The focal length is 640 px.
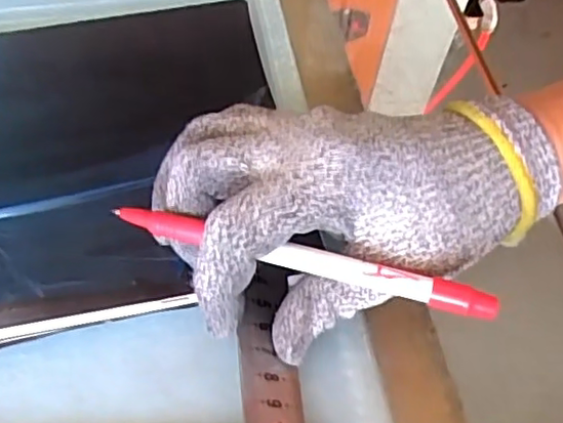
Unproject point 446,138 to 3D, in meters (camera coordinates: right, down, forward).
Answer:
(0.060, -0.026, 0.242)

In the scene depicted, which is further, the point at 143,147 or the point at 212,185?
the point at 143,147

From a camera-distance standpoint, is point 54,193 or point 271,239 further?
point 54,193

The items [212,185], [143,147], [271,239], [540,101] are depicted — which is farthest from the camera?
[143,147]

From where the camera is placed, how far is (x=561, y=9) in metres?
1.715

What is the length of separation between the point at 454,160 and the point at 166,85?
0.501 feet

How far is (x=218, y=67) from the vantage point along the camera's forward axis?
1.087ft

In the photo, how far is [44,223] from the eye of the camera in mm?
271

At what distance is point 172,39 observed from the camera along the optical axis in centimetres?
33.1

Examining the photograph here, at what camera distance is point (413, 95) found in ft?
2.678

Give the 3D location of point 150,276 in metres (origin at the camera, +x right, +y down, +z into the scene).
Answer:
(-0.054, 0.026, 0.259)

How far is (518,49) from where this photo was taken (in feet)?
5.397

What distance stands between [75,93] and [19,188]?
0.060m

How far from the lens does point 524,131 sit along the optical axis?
0.248 meters

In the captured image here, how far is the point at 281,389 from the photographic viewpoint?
23.4 cm

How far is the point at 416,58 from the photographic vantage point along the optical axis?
78.7 cm

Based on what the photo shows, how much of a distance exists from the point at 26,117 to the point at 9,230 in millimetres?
66

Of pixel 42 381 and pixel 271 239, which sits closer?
pixel 271 239

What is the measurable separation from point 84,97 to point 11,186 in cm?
6.0

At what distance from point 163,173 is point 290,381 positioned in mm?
96

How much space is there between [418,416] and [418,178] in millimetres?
93

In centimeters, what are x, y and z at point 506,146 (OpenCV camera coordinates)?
(8.1, -2.3, 24.2)

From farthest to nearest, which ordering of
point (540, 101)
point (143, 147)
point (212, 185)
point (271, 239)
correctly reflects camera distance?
point (143, 147), point (540, 101), point (212, 185), point (271, 239)
